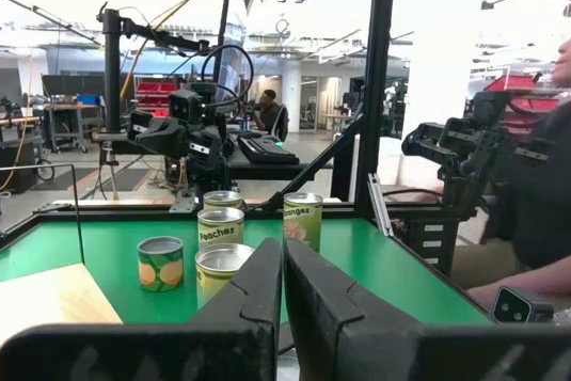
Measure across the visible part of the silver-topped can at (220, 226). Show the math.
Real span ≈ 6.4 cm
Opposite edges: (199, 228), (242, 226)
Span in the image = sqrt((242 - 199)^2 + (228 - 226)^2) = 43 px
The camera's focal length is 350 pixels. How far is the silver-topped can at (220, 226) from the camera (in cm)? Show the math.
Distance = focal length * real span / span in the image = 350 * 6.4 / 43 = 52.1 cm
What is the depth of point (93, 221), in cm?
78.6
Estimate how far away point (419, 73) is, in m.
3.343
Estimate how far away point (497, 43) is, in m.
4.093
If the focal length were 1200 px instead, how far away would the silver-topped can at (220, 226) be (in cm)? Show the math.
Distance = focal length * real span / span in the image = 1200 * 6.4 / 43 = 178.6 cm
